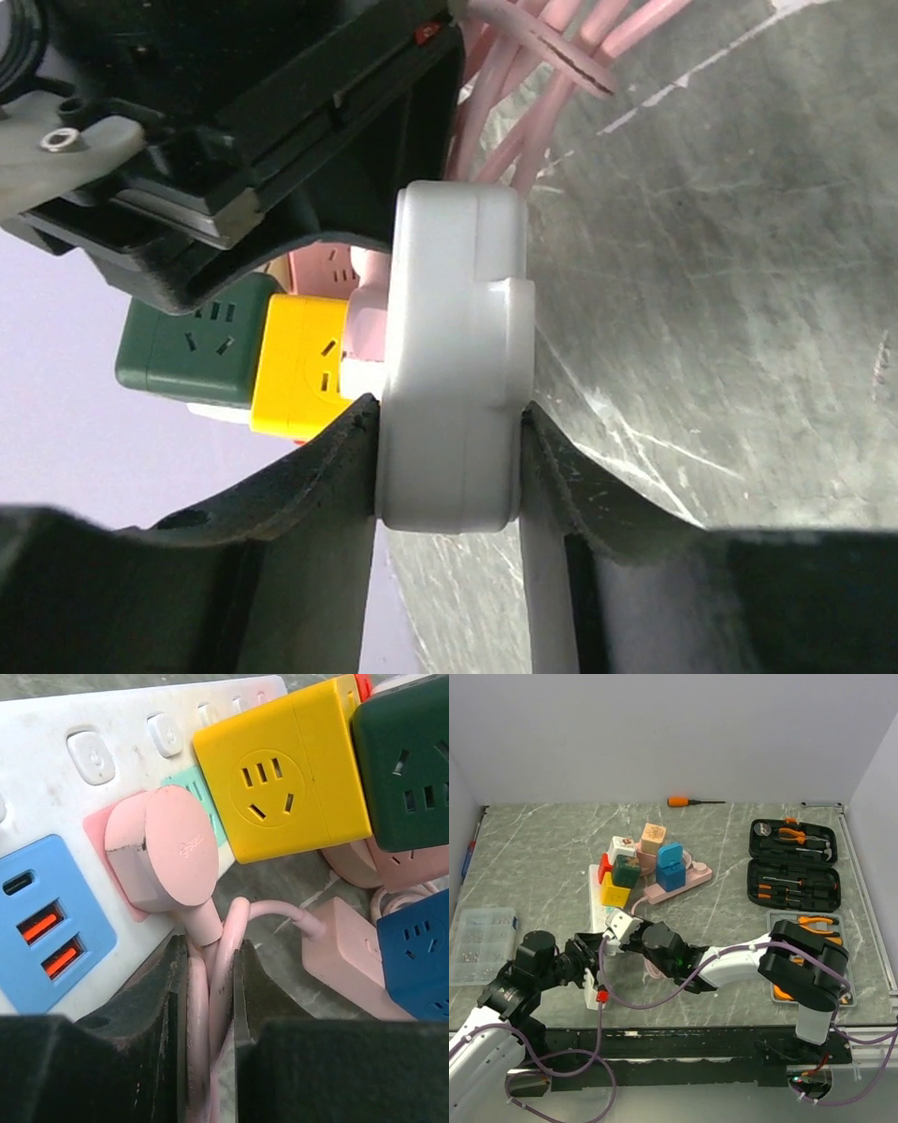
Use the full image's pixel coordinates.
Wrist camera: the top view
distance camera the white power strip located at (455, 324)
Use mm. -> 132 mm.
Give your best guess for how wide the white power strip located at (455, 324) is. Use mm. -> 31 mm.
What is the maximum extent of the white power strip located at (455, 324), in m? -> 0.077 m.
